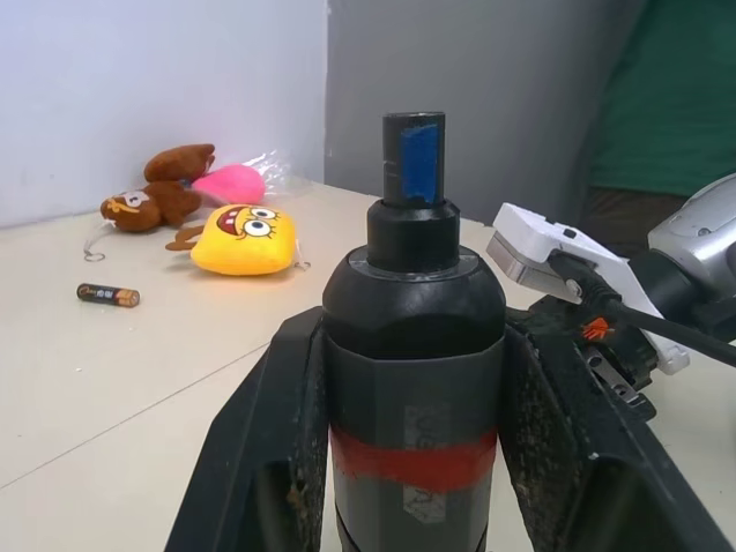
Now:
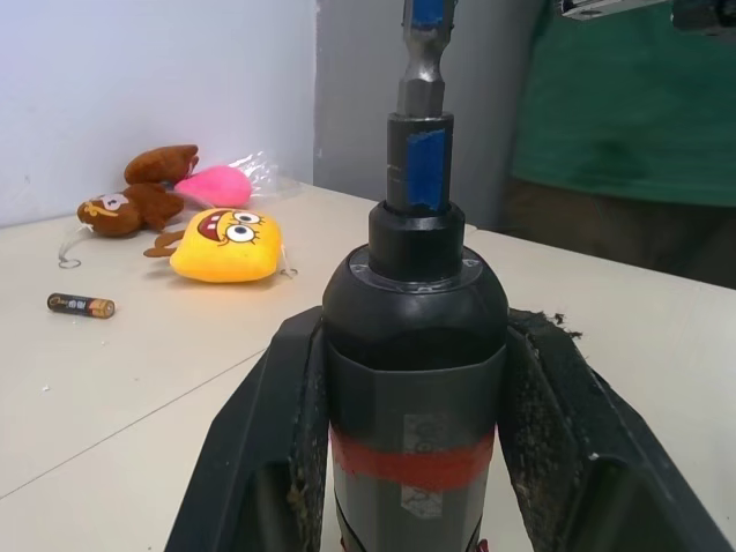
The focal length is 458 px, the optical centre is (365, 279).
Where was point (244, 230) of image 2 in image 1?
[261, 225]
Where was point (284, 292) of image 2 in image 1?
[298, 284]
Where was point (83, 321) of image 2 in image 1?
[110, 310]
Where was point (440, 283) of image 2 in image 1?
moved
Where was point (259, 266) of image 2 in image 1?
[275, 259]
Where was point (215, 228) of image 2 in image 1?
[233, 222]
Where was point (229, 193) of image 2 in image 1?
[244, 191]
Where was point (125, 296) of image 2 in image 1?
[148, 287]
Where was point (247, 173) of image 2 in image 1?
[261, 172]
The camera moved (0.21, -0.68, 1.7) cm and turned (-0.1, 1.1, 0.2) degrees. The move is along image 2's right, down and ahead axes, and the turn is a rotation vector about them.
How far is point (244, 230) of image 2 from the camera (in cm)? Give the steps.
Match in image 1: (261, 225)
Lens distortion: small
Without the rotation = (261, 225) rotated by (0.1, -1.1, -0.2) degrees = (251, 224)
Parallax in x = 251 - 244 = 7 px, too small to triangulate
Estimated depth ≈ 39.3 cm
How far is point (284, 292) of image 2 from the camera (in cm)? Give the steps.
Match in image 1: (298, 284)
Lens distortion: small
Without the rotation = (298, 284) rotated by (0.1, -1.1, -0.2) degrees = (289, 283)
Parallax in y = 283 - 292 = -9 px, too small to triangulate
Estimated depth ≈ 40.0 cm
